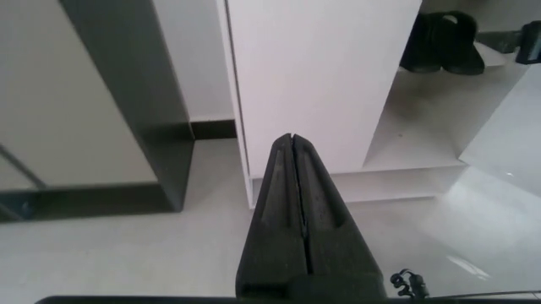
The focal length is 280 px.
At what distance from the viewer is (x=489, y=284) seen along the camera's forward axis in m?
0.418

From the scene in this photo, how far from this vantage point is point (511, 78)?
0.332 meters

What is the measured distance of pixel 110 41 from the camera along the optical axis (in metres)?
0.289

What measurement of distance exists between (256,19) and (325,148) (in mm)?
202

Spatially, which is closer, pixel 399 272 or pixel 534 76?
pixel 534 76

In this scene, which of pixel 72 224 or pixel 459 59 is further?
pixel 72 224

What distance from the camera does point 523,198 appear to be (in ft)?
1.689

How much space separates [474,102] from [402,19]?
22.3cm

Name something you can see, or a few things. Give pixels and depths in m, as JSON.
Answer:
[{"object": "white wall", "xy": [190, 58], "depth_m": 0.482}]

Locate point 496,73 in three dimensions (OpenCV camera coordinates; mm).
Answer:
(295, -104, 355)

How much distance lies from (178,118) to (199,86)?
74 millimetres

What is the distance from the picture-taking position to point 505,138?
369mm

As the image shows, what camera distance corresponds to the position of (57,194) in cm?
49.5

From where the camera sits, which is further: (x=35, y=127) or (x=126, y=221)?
(x=126, y=221)

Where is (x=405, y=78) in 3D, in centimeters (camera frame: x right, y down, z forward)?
(25.4, -14.2, 51.6)

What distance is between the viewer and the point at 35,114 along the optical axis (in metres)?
0.311

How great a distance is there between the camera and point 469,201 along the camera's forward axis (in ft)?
1.676

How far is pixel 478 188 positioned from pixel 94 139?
656 mm
